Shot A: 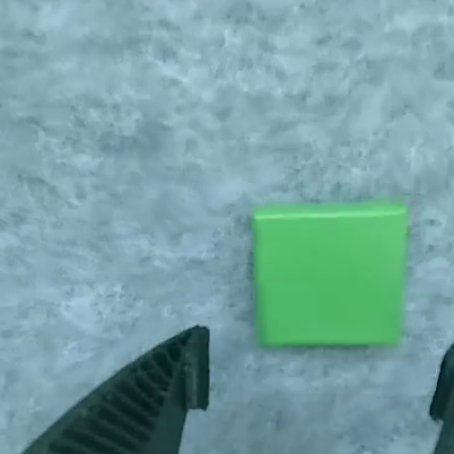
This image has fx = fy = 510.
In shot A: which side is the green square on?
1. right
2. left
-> 1
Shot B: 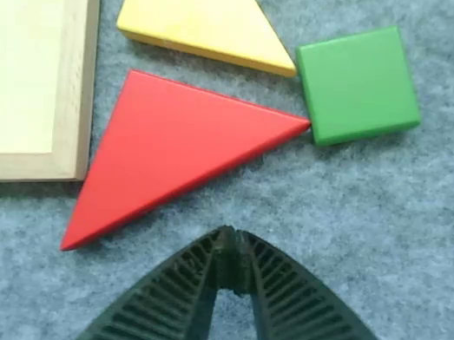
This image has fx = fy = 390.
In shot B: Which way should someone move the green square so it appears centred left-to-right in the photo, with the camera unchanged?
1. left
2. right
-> 1
